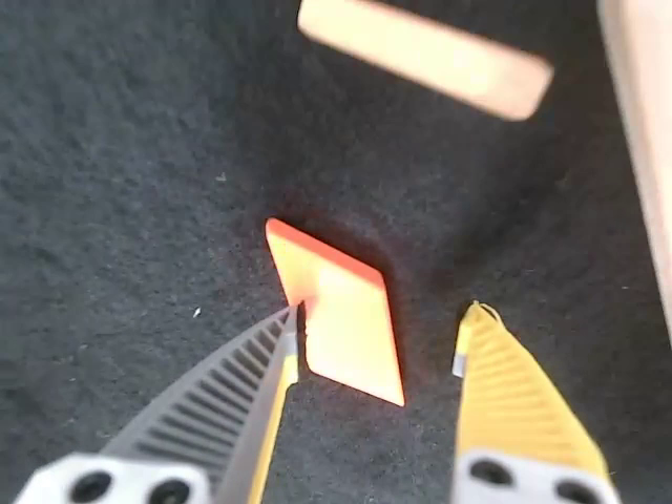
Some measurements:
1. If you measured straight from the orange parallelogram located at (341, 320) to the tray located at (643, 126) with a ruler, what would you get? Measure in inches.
3.4
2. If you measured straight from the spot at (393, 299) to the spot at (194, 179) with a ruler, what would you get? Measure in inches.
2.4
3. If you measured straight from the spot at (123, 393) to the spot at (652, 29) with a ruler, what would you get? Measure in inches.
6.4
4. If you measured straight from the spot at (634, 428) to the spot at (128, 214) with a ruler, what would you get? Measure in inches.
7.4
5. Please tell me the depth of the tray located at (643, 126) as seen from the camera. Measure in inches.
4.2
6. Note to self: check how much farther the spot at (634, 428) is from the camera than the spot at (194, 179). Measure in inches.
2.6
